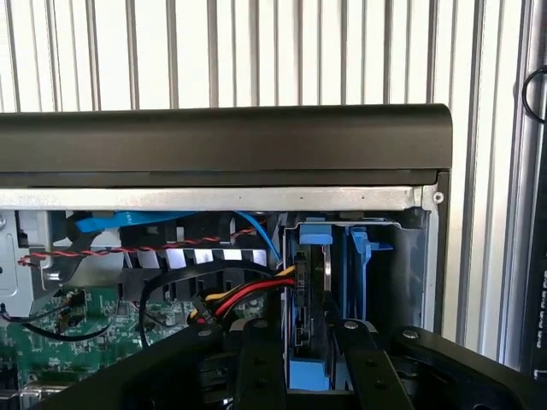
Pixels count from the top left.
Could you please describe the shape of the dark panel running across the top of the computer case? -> Long and rectangular, with a rounded corner
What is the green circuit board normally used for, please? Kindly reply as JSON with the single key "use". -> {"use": "connecting and supporting electronic components"}
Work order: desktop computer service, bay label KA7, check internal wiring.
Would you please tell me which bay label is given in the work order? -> The bay label in the work order is KA7.
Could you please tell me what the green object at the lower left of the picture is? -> It is a printed circuit board.
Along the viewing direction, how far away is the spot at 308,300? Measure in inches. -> 6.9 in
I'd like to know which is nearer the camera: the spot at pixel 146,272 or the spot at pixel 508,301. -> the spot at pixel 146,272
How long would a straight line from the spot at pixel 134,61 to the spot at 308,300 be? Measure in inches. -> 11.1 in
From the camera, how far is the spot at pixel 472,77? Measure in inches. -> 11.8 in
